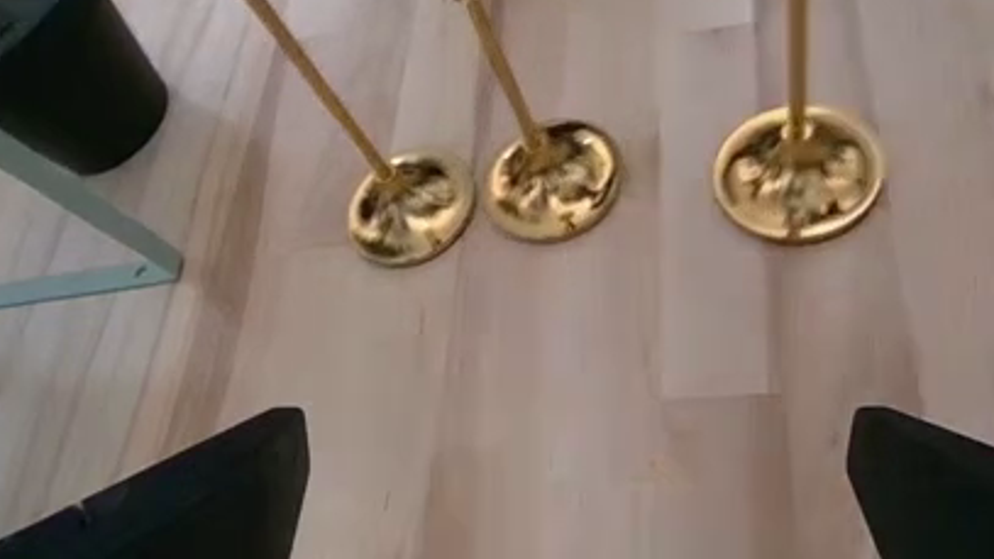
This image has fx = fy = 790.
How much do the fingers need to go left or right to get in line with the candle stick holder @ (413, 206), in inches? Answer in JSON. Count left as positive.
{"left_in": 2.3}

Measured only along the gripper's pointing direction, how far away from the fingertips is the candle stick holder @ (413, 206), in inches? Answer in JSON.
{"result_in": 10.7}

